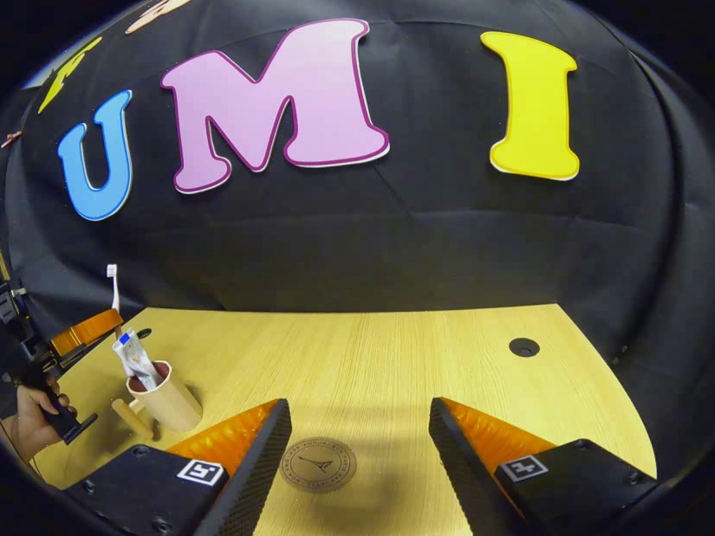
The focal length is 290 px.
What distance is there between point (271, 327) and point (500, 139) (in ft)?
1.807

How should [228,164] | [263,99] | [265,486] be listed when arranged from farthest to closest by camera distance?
[228,164] → [263,99] → [265,486]

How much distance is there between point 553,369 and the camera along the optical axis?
1.045ft

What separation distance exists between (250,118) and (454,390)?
1.752ft

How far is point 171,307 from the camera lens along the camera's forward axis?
60.7 centimetres

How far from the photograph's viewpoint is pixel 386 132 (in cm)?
35.2

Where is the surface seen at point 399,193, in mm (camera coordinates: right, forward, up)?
(63, 401, 127)

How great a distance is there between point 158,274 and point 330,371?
486 millimetres

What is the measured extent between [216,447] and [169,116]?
1.736 feet

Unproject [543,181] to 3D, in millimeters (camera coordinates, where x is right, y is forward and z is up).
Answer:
(296, 350, 161)

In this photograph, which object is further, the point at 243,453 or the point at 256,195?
the point at 256,195

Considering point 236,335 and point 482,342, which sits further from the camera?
point 236,335

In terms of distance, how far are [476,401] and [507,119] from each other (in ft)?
1.478

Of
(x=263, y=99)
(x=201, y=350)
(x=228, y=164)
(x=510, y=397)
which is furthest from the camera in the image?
(x=201, y=350)

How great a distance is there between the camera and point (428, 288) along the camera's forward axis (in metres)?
0.492

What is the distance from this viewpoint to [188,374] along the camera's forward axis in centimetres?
38.1

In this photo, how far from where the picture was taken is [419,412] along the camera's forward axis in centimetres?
29.6

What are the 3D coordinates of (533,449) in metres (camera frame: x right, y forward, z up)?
(0.072, 0.070, -0.080)

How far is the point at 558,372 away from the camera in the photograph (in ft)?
1.012

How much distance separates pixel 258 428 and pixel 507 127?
47.1cm

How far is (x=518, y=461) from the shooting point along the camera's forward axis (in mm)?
61

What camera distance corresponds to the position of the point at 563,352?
0.345 meters

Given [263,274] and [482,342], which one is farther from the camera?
[263,274]
